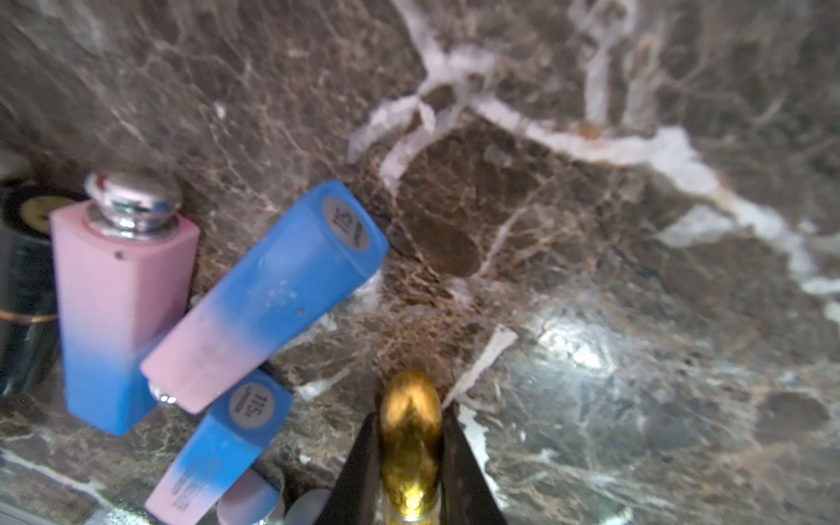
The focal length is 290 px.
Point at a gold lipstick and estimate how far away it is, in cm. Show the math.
Pixel: (409, 409)
Edges: (381, 448), (441, 448)
Size in pixels = 441 - 381 = 60 px
True size ≈ 1.6 cm
Depth = focal length · true size / size in pixels = 290 · 1.6 / 60 = 7.7 cm
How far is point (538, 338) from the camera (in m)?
0.08
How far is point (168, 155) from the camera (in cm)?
7.4
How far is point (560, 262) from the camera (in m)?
0.07
